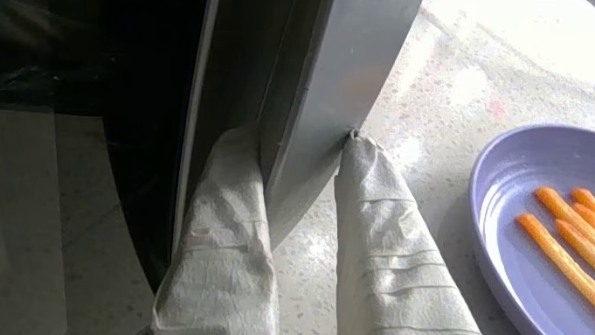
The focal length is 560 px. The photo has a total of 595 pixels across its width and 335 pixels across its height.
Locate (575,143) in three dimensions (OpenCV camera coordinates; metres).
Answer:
(0.175, -0.015, 0.375)

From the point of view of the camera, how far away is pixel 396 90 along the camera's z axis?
400 millimetres

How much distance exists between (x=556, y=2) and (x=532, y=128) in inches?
10.96

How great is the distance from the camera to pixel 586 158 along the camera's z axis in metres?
0.38

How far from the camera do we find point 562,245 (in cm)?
34.0

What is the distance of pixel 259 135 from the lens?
12.7cm

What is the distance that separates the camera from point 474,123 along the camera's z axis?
399mm

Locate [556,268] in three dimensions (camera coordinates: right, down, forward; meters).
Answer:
(0.140, 0.056, 0.321)

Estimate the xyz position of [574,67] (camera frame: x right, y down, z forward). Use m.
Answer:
(0.230, -0.083, 0.496)

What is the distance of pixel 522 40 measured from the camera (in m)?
0.50

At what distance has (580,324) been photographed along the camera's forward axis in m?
0.30

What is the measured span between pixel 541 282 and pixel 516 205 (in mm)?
53

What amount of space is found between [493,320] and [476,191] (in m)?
0.07

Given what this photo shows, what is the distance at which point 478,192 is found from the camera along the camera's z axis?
0.32m

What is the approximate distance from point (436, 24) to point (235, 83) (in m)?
0.39

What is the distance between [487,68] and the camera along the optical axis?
0.46 metres

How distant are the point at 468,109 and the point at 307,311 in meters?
0.22
